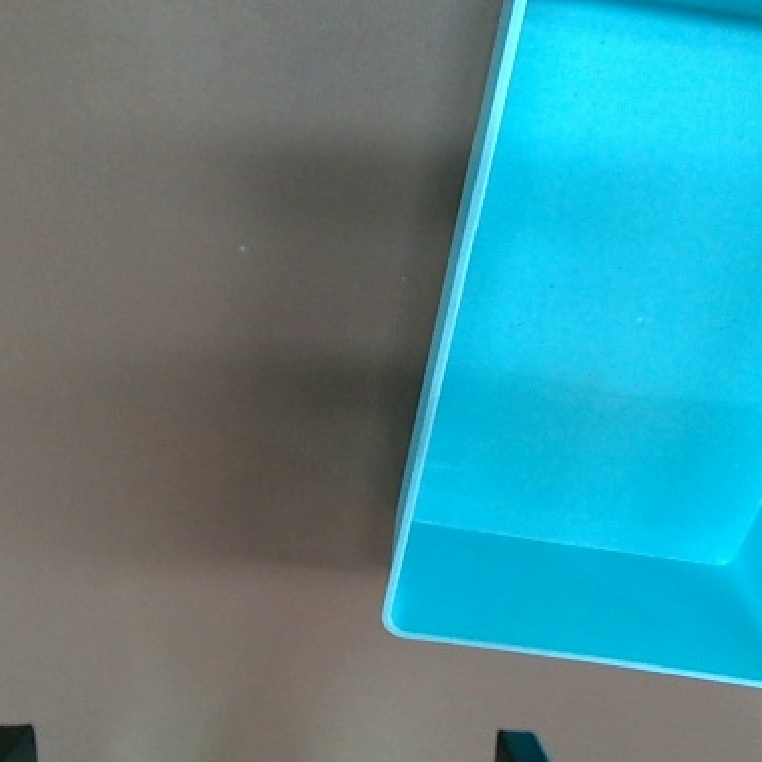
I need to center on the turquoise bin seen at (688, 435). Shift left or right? right
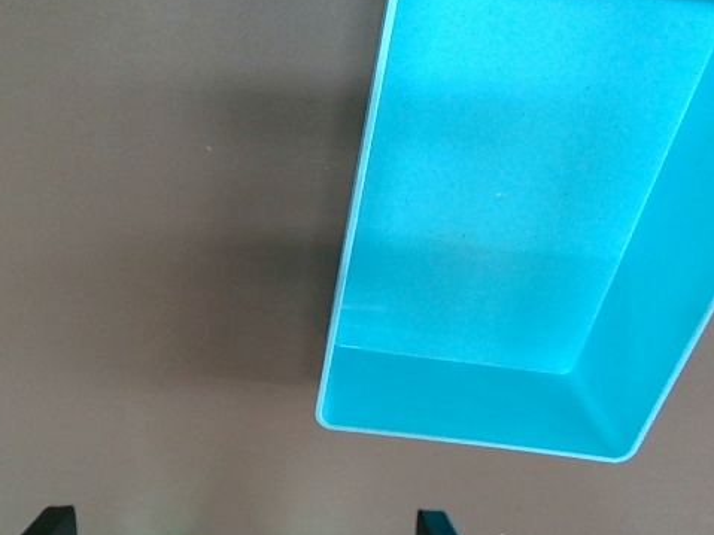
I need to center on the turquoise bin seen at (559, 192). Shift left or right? right
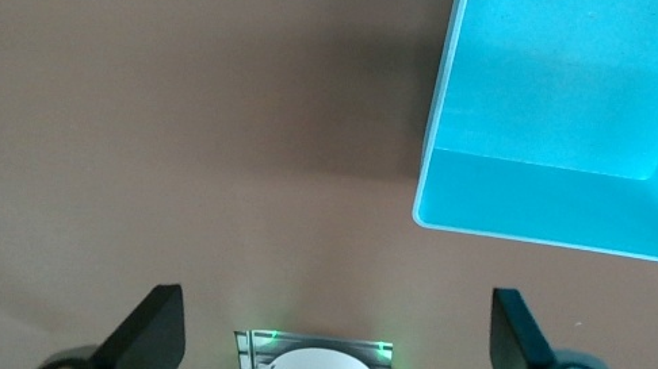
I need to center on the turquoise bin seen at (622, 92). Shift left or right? right
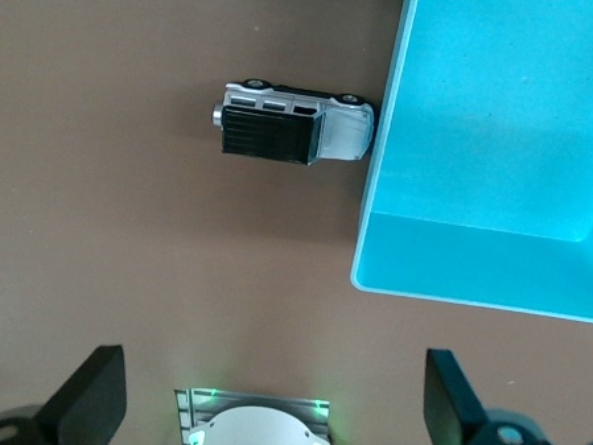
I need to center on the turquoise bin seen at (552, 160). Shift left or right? right
